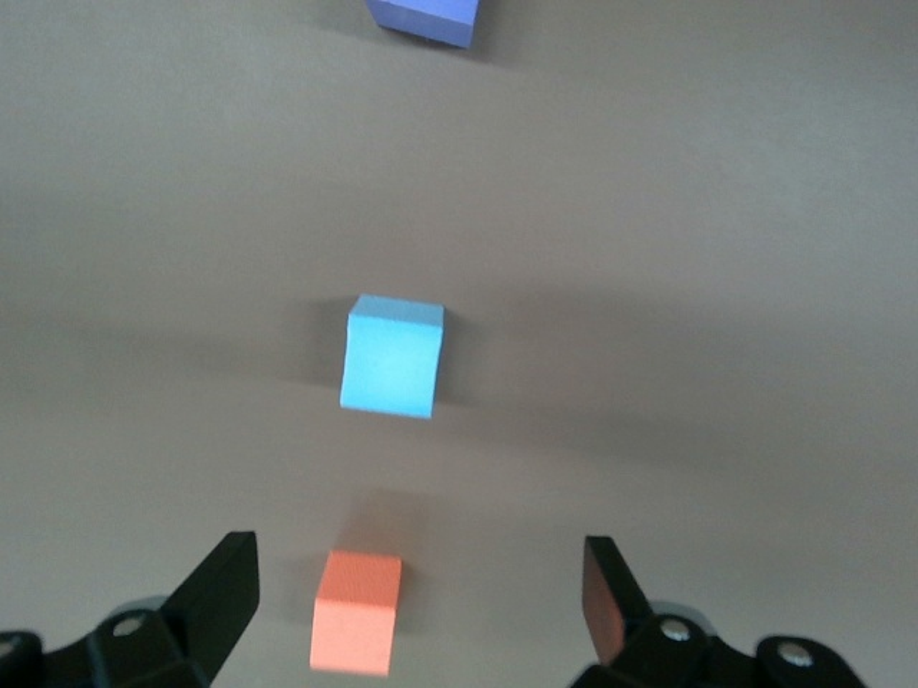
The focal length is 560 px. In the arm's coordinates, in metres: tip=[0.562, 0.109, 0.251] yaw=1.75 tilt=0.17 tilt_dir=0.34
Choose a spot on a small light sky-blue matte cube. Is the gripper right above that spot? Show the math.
Small light sky-blue matte cube: pixel (393, 333)
Going straight down, the gripper lands at: (433, 355)
Error right in the image ≈ -0.025 m
Error up in the image ≈ 0.014 m
Image right, in the arm's axes = (cos(yaw), sin(yaw)) = (cos(1.75), sin(1.75)) = (-0.178, 0.984)
Image up, in the arm's axes = (-sin(yaw), cos(yaw)) = (-0.984, -0.178)
Move = error right × image right + error up × image up = -0.025 × (-0.178, 0.984) + 0.014 × (-0.984, -0.178) = (-0.009, -0.027) m
New position = tip + move = (0.562, 0.109) + (-0.009, -0.027) = (0.553, 0.082) m
Distance to move = √((-0.009)² + (-0.027)²) = 0.028 m
Lined up (within 0.02 m)? 0.028 ≥ 0.02, so no
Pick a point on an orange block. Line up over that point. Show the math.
Orange block: pixel (359, 588)
Going straight down, the gripper lands at: (433, 355)
Error right in the image ≈ -0.062 m
Error up in the image ≈ -0.198 m
Image right, in the arm's axes = (cos(yaw), sin(yaw)) = (cos(1.75), sin(1.75)) = (-0.178, 0.984)
Image up, in the arm's axes = (-sin(yaw), cos(yaw)) = (-0.984, -0.178)
Move = error right × image right + error up × image up = -0.062 × (-0.178, 0.984) + (-0.198) × (-0.984, -0.178) = (0.206, -0.026) m
New position = tip + move = (0.562, 0.109) + (0.206, -0.026) = (0.768, 0.083) m
Distance to move = √(0.206² + (-0.026)²) = 0.208 m
Already lined up (within 0.02 m)? 0.208 ≥ 0.02, so no
